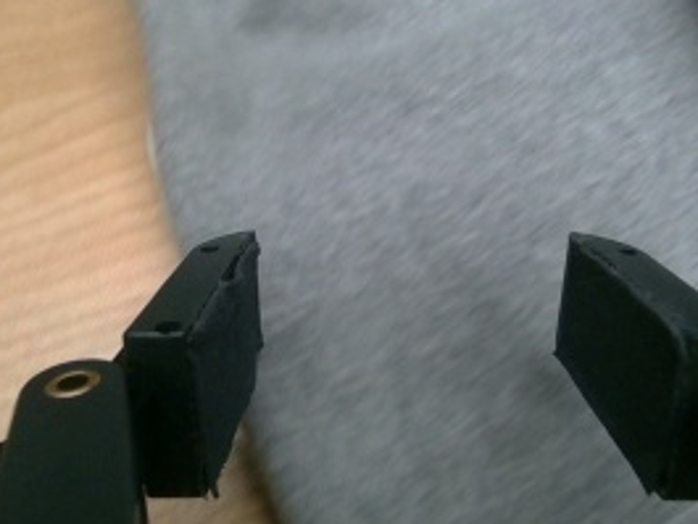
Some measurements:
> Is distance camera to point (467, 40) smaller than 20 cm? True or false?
True.
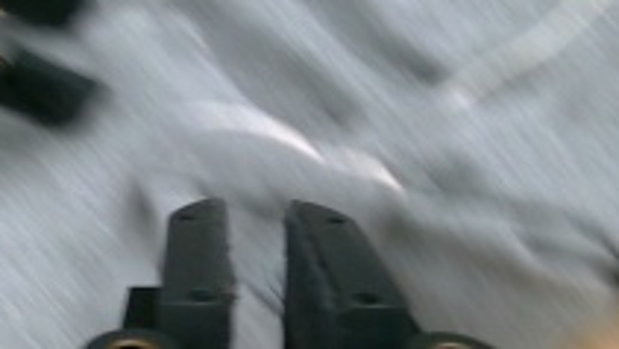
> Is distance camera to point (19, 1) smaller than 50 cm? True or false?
True.
